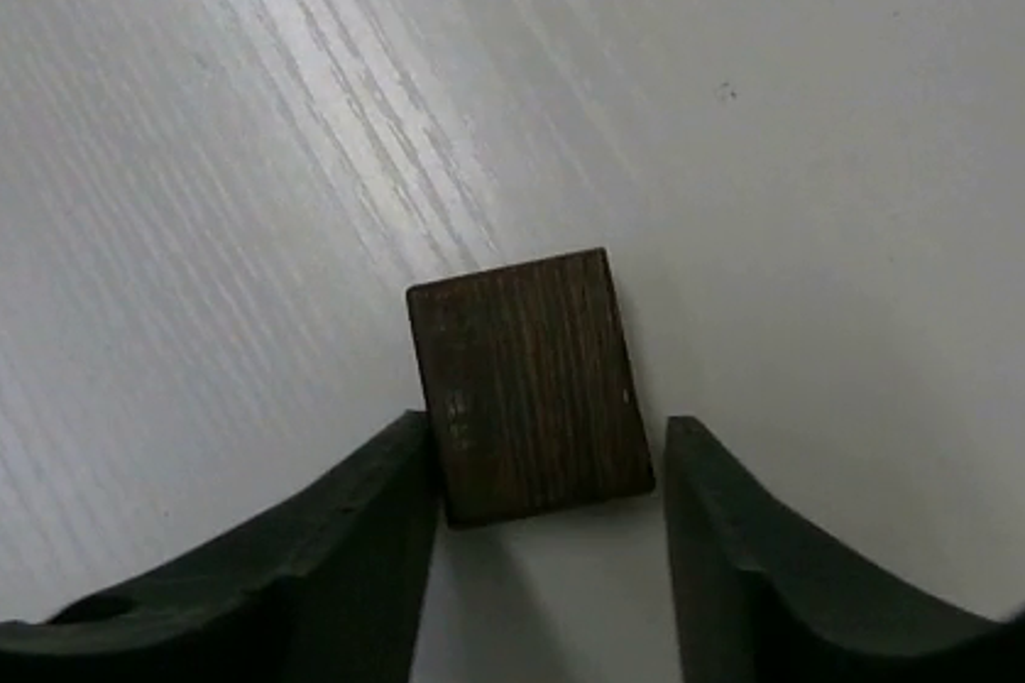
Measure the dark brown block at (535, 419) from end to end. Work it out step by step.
Physical size ≈ 3.5 cm
Endpoints: (505, 267), (553, 509)
Apparent size = sqrt((553 - 505)^2 + (509 - 267)^2) = 247 px
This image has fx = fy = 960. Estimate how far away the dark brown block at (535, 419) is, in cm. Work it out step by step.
Distance from the camera = focal length * physical size / apparent size = 960 * 3.5 / 247 = 13.6 cm
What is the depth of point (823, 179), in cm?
15.4
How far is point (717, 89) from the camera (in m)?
0.15
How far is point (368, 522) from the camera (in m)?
0.10
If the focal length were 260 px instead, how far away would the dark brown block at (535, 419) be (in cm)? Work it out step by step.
Distance from the camera = focal length * physical size / apparent size = 260 * 3.5 / 247 = 3.7 cm
